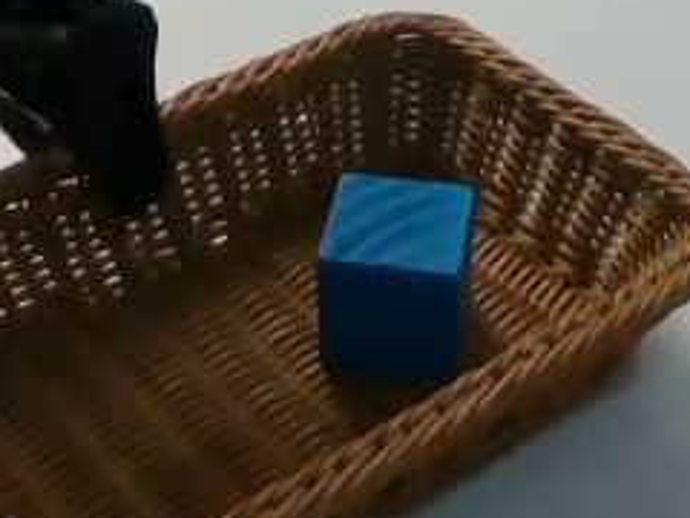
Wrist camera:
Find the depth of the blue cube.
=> around 61.0 centimeters
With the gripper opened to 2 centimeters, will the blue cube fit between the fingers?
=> no
